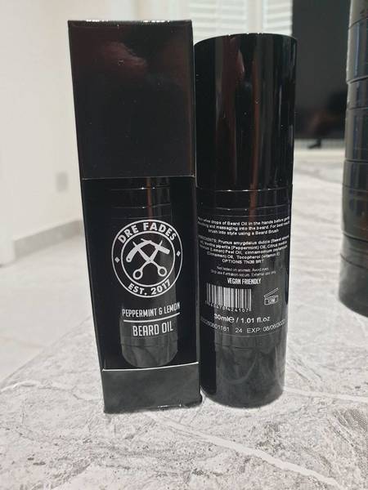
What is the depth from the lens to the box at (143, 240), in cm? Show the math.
Edge pixels: (131, 21), (138, 410)
Actual size parallel to the image plane: about 14.8 cm
Size in pixels = sqrt((138 - 131)^2 + (410 - 21)^2) = 389 px
Focal length: about 370 px
Depth = focal length * actual size / size in pixels = 370 * 14.8 / 389 = 14.1 cm
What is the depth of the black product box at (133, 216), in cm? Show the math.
Edge pixels: (130, 20), (143, 410)
Actual size parallel to the image plane: about 14.9 cm
Size in pixels = sqrt((143 - 130)^2 + (410 - 20)^2) = 390 px
Depth = focal length * actual size / size in pixels = 370 * 14.9 / 390 = 14.1 cm
